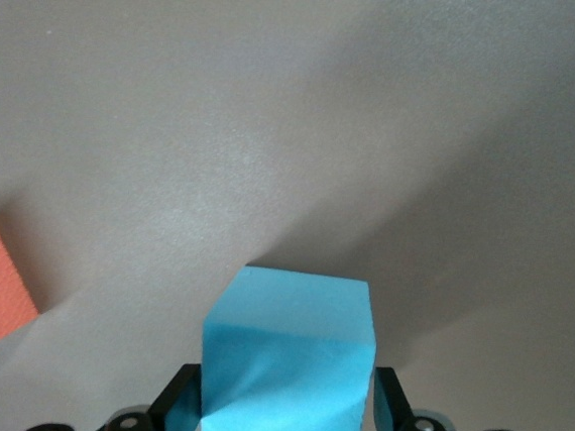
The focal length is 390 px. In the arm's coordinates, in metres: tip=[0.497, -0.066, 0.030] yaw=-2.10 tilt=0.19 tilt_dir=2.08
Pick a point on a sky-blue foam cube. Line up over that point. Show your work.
Sky-blue foam cube: pixel (290, 368)
Where the gripper would land: (288, 394)
Offset right in the picture ≈ 0.005 m
Offset up in the picture ≈ 0.025 m
Picture right, in the arm's axes = (cos(yaw), sin(yaw)) = (cos(-2.10), sin(-2.10)) = (-0.505, -0.863)
Picture up, in the arm's axes = (-sin(yaw), cos(yaw)) = (0.863, -0.505)
Move = offset right * picture right + offset up * picture up = 0.005 * (-0.505, -0.863) + 0.025 * (0.863, -0.505) = (0.019, -0.017) m
New position = tip + move = (0.497, -0.066) + (0.019, -0.017) = (0.516, -0.083) m
Distance to move = sqrt(0.019^2 + (-0.017)^2) = 0.025 m
Lined up already (within 0.02 m)? 0.025 >= 0.02, so no
